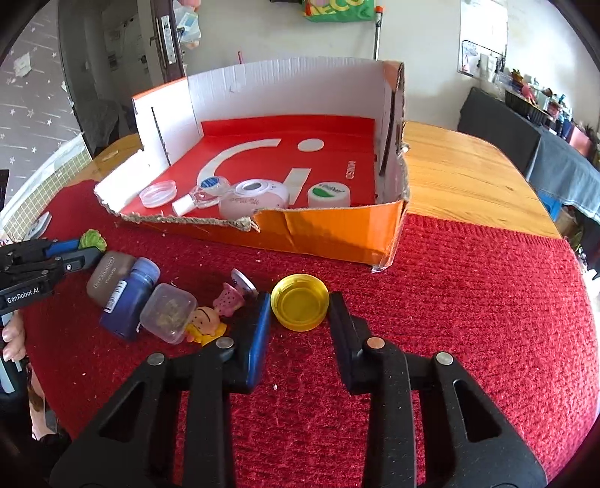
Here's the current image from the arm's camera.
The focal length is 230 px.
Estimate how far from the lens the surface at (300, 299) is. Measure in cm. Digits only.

12.1

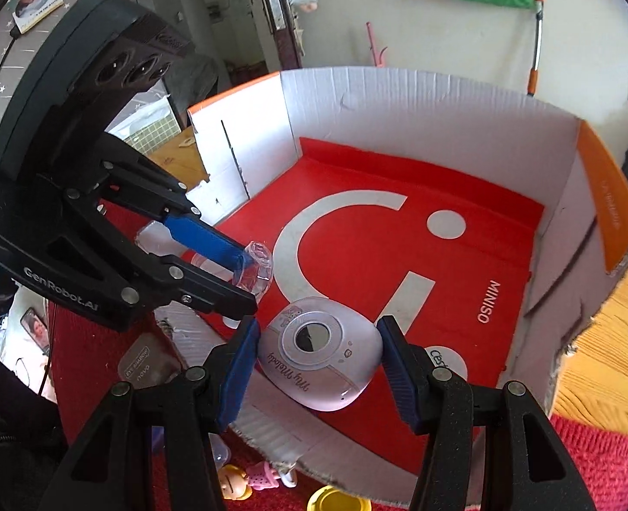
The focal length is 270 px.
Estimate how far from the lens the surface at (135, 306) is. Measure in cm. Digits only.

7.6

